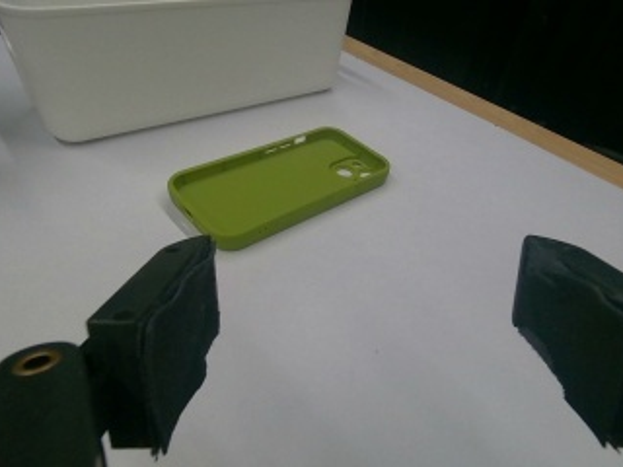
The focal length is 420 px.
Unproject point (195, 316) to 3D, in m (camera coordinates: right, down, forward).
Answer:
(-0.022, 0.016, 0.081)

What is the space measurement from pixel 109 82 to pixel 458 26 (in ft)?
4.68

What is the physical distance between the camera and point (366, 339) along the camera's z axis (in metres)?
0.21

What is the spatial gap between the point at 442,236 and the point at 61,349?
252 mm

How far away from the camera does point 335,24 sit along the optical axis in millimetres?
384

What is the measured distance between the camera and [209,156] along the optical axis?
0.33 m

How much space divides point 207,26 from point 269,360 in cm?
25.0

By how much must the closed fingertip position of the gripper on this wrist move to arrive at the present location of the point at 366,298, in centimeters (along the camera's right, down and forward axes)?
(1.8, 3.0, 12.3)

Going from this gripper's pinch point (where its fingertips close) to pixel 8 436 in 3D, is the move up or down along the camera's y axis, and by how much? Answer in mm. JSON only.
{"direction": "down", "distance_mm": 16}

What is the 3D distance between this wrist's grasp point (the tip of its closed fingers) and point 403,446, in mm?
109

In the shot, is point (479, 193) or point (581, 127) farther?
point (581, 127)

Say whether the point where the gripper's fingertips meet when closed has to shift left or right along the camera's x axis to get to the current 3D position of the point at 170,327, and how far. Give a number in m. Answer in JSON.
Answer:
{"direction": "left", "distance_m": 0.036}

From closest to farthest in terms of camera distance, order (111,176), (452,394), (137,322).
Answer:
(137,322), (452,394), (111,176)

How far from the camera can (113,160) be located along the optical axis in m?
0.31

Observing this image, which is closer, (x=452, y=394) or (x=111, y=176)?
(x=452, y=394)

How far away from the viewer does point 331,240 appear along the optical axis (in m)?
0.27

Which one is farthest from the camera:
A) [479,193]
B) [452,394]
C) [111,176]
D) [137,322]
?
[479,193]

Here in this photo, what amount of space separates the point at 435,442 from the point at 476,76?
5.089 feet

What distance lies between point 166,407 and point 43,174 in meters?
0.28

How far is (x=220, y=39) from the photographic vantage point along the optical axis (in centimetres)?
32.8

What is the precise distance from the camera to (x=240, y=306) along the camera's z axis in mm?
223

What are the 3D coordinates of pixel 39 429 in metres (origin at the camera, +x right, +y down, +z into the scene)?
(-0.031, 0.022, 0.049)

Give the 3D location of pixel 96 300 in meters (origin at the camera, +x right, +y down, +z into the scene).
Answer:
(-0.108, 0.034, 0.217)

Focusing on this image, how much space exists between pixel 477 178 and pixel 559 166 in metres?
0.09

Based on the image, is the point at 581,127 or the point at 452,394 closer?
the point at 452,394

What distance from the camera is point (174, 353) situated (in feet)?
0.23

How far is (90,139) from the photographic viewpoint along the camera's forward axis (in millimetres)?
321
